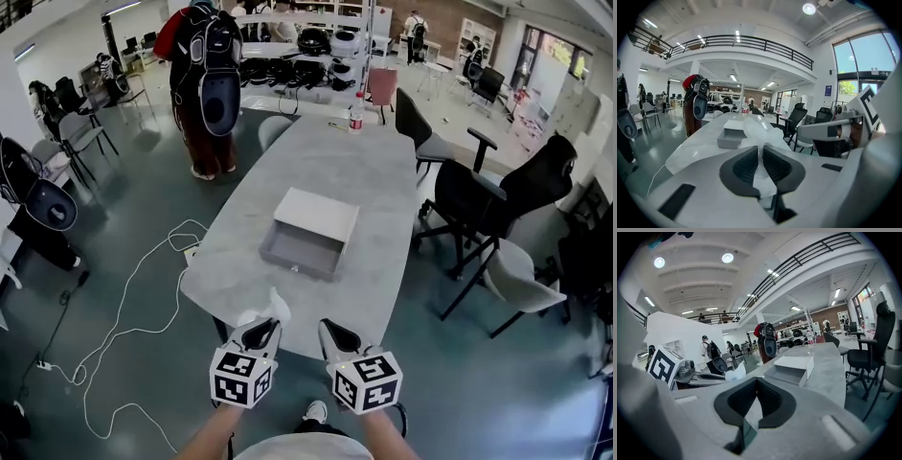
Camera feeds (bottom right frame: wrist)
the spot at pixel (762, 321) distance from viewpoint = 3.30 m
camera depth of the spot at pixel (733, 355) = 3.26 m
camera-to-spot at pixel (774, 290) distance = 2.15 m
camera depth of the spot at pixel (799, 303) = 3.18 m
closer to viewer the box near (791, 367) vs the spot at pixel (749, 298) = The box near (791, 367)
